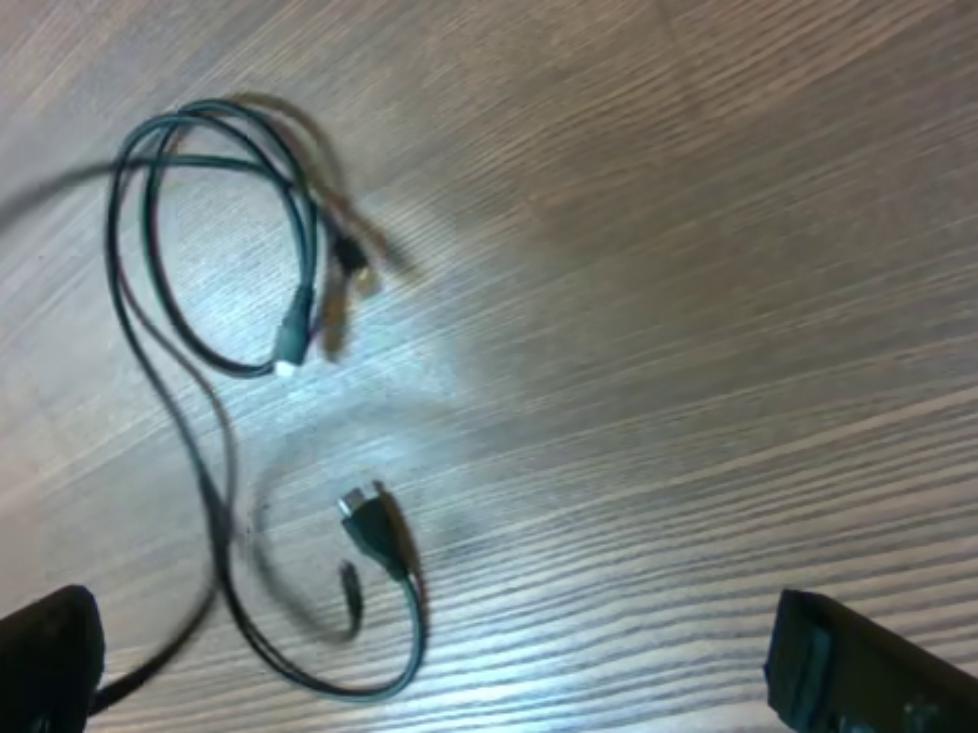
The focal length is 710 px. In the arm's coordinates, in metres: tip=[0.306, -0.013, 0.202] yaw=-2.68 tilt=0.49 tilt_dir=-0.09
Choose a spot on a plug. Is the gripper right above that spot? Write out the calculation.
Plug: pixel (369, 517)
Going straight down, the gripper lands at: (667, 367)
Gap right in the image ≈ -0.141 m
Gap up in the image ≈ -0.090 m
Image right, in the arm's axes = (cos(yaw), sin(yaw)) = (cos(-2.68), sin(-2.68)) = (-0.895, -0.445)
Image up, in the arm's axes = (-sin(yaw), cos(yaw)) = (0.445, -0.895)
Move = gap right × image right + gap up × image up = -0.141 × (-0.895, -0.445) + (-0.090) × (0.445, -0.895) = (0.086, 0.143) m
Target = tip + move = (0.306, -0.013) + (0.086, 0.143) = (0.392, 0.130) m
Length of the move = √(0.086² + 0.143²) = 0.167 m
Lined up (within 0.02 m)? 0.167 ≥ 0.02, so no
